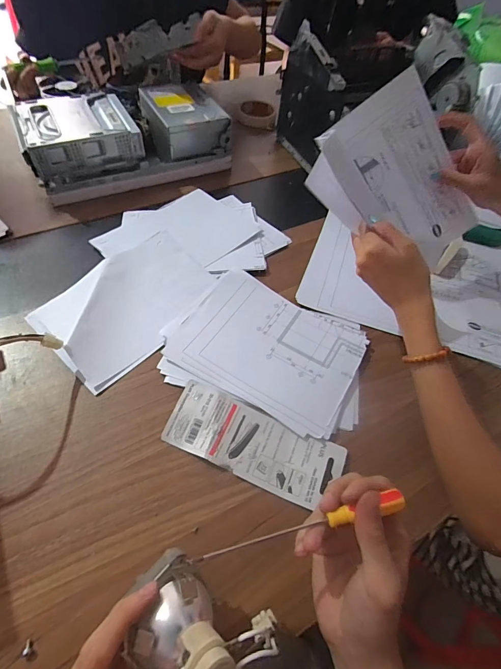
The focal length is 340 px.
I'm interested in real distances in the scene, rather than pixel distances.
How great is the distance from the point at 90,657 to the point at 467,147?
23.86 inches

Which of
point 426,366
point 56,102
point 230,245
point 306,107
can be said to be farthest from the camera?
point 306,107

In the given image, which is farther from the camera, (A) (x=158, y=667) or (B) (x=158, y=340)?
(B) (x=158, y=340)

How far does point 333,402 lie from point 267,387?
7.5cm

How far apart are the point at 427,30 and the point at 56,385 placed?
38.49 inches

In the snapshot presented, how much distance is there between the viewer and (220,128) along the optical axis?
2.003ft

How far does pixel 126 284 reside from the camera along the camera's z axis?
45.3 cm

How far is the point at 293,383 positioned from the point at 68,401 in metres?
0.247

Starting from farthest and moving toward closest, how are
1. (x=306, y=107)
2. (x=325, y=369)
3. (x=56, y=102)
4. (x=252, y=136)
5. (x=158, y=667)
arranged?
1. (x=252, y=136)
2. (x=306, y=107)
3. (x=56, y=102)
4. (x=325, y=369)
5. (x=158, y=667)

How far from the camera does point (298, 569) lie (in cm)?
29.3

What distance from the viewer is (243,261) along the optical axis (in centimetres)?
50.2

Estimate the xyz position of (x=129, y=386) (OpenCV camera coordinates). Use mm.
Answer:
(-135, 58, 385)

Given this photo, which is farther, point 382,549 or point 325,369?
point 325,369

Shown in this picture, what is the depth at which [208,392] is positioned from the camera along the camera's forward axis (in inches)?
14.71

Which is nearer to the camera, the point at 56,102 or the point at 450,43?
the point at 56,102

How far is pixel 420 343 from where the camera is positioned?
0.344 m

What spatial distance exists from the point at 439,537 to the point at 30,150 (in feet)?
2.822

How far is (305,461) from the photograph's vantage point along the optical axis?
1.144ft

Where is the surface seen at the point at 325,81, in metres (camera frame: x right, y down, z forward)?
(0.129, -0.433, 0.590)

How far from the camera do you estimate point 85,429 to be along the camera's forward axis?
35.4cm

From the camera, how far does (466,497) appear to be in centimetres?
31.4

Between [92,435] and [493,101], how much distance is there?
1038mm

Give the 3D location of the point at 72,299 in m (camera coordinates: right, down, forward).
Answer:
(-0.222, -0.044, 0.428)
